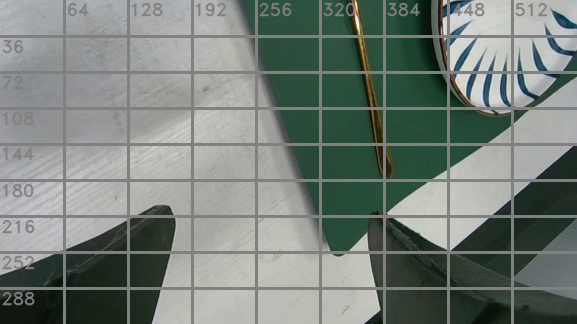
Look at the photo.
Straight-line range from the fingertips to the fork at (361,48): 5.8 inches.
